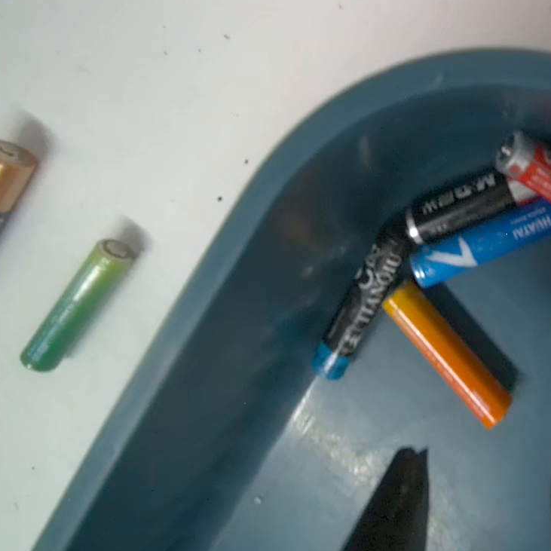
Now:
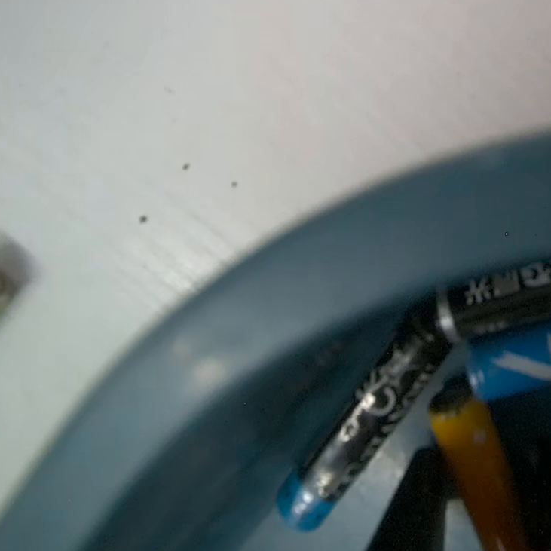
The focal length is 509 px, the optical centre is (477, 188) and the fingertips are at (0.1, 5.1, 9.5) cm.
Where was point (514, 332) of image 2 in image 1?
[453, 236]
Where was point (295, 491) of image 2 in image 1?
[323, 353]
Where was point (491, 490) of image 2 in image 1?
[445, 339]
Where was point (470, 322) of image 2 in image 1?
[427, 227]
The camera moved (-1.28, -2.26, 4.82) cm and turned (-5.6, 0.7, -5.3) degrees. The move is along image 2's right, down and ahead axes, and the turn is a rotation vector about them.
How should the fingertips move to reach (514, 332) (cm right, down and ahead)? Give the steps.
Match in image 1: (453, 236)
Lens distortion: small
Corrected for the turn = (453, 236) rotated by (5.6, -0.7, 5.3) degrees = (445, 183)
Parallax in y = 183 - 332 = -149 px
Pixels from centre = 183 - 188 = -5 px
Depth = (focal length * move down - pixels from centre * move ahead) / parallax = (509 * (-2.26) - (-5) * 4.82) / (-149) = (-1150.34 - (-24.1)) / (-149) = -1126.24 / (-149) = 7.6 cm
Right of the camera ~ 0.6 cm
Down from the camera ~ 2.0 cm
From the fingertips = (right, down, depth) - fingertips = (0.6, 2.0, 7.6) - (0.1, 5.1, 9.5) = (0.5, -3.1, -1.9) cm
Is that point where the fingertips would close? no
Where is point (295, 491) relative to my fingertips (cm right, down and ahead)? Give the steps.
Match in image 1: (323, 353)
Lens distortion: small
Corrected for the turn = (323, 353) rotated by (5.6, -0.7, 5.3) degrees = (308, 285)
Parallax in y = 285 - 491 = -206 px
Pixels from centre = 285 - 188 = 97 px
Depth = (focal length * move down - pixels from centre * move ahead) / parallax = (509 * (-2.26) - 97 * 4.82) / (-206) = (-1150.34 - 467.54) / (-206) = -1617.88 / (-206) = 7.9 cm
Right of the camera ~ -2.8 cm
Down from the camera ~ 4.4 cm
From the fingertips = (right, down, depth) - fingertips = (-2.8, 4.4, 7.9) - (0.1, 5.1, 9.5) = (-2.9, -0.7, -1.6) cm
Is that point where the fingertips would close? maybe
